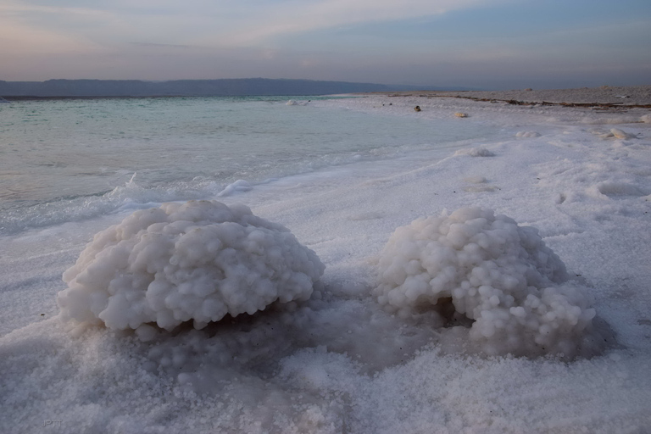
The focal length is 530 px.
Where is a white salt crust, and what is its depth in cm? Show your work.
Position in the image: (186, 267)
Edges: (59, 292), (314, 254)
Span in pixels = √((314 − 59)² + (292 − 254)²) = 258 px
Actual span ≈ 47.0 cm
Depth = focal length × actual span ÷ span in pixels = 530 × 47.0 ÷ 258 = 96.6 cm
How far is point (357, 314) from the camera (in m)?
1.08
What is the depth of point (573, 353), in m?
0.95
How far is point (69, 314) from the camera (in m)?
0.97
